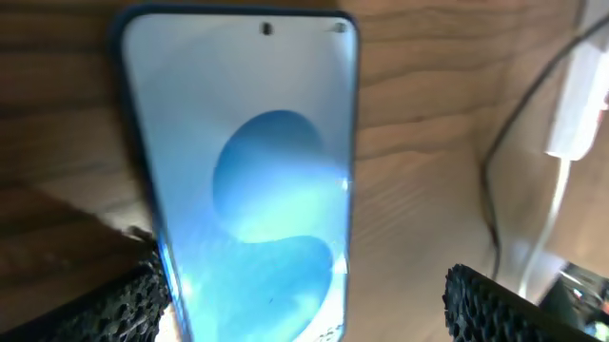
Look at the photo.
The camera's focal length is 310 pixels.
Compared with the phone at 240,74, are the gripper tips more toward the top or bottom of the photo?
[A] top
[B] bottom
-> [B] bottom
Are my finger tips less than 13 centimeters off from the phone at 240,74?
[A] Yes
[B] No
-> [A] Yes
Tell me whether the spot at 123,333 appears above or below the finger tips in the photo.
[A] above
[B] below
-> [B] below
